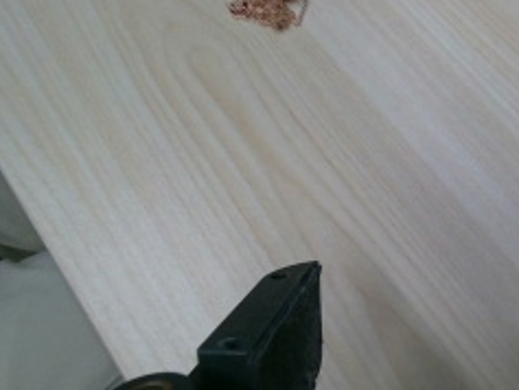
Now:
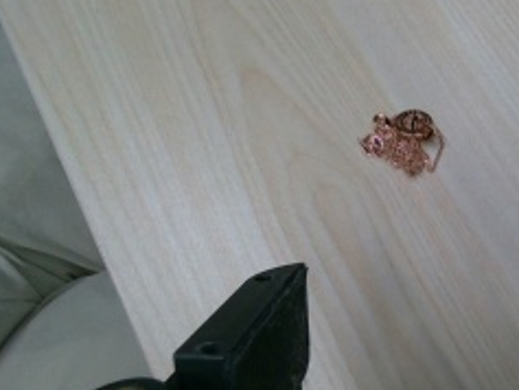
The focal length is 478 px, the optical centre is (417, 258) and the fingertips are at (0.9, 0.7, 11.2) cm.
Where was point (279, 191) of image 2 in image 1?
[154, 58]
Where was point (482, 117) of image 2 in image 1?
out of view
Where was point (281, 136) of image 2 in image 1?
[153, 11]
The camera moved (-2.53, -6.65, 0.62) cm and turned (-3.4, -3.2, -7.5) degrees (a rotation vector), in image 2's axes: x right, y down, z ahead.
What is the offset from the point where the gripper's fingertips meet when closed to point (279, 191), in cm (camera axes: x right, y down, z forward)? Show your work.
Match in image 1: (154, 58)
Lens distortion: small
With the camera's turn undone = (154, 58) rotated by (3.4, 3.2, 7.5) degrees = (211, -1)
Shift in y = -1 − 191 = -192 px
Pixels from centre = -1 − 258 = -259 px
Depth = (focal length × move down − pixels from centre × move ahead) ÷ shift = (478 × (-6.65) − (-259) × 0.62) ÷ (-192) = (-3178.7 − (-160.58)) ÷ (-192) = -3018.12 ÷ (-192) = 15.7 cm
Right of the camera = (x − centre x) × depth ÷ focal length = (279 − 417) × 15.7 ÷ 478 = -4.5 cm
Down from the camera = (y − centre y) × depth ÷ focal length = (191 − 258) × 15.7 ÷ 478 = -2.2 cm
From the fingertips = (right, down, depth) − fingertips = (-4.5, -2.2, 15.7) − (0.9, 0.7, 11.2) = (-5.4, -2.9, 4.5) cm
Between the fingers? no
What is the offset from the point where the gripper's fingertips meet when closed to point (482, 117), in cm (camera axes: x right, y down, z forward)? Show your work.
Match in image 1: out of view, so can't triangulate
Depth by eye ≈ 15.8 cm
Right of the camera = (x − centre x) × depth ÷ focal length = (482 − 417) × 15.8 ÷ 478 = 2.1 cm
Down from the camera = (y − centre y) × depth ÷ focal length = (117 − 258) × 15.8 ÷ 478 = -4.7 cm
From the fingertips = (right, down, depth) − fingertips = (2.1, -4.7, 15.8) − (0.9, 0.7, 11.2) = (1.2, -5.4, 4.6) cm
Between the fingers? no
